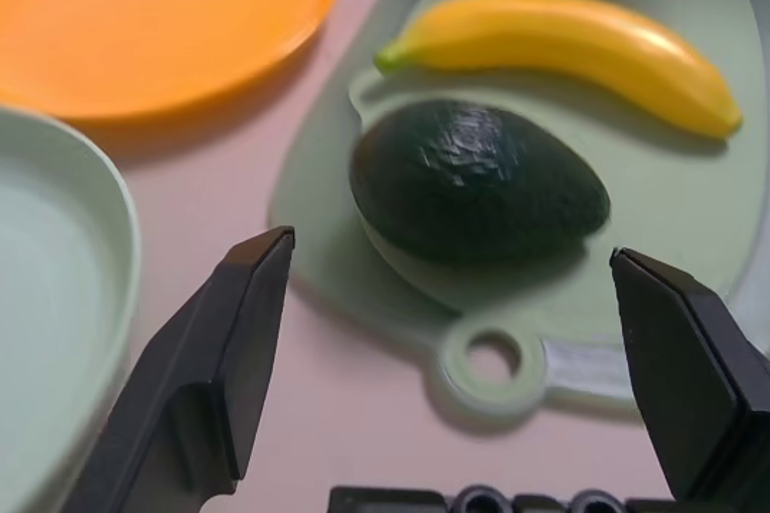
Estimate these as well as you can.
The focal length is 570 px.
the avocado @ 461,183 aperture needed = 5.3 cm.
